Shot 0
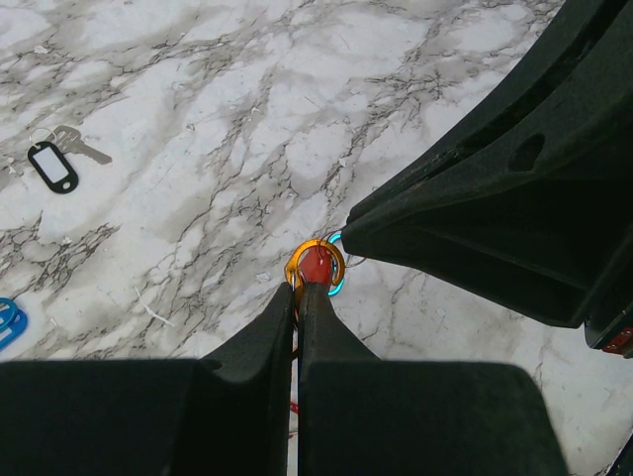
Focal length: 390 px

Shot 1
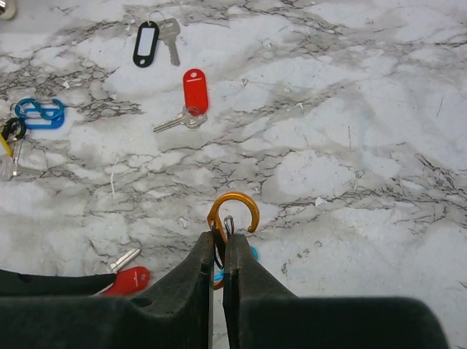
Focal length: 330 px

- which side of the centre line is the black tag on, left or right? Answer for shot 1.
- left
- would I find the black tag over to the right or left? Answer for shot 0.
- left
